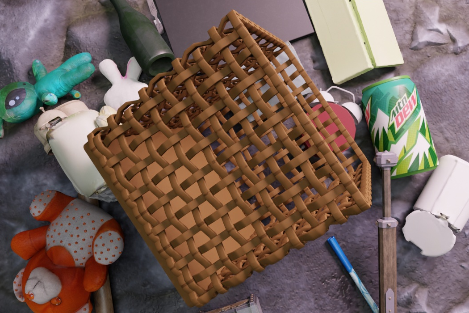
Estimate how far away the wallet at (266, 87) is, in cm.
65.8
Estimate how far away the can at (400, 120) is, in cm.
62.5
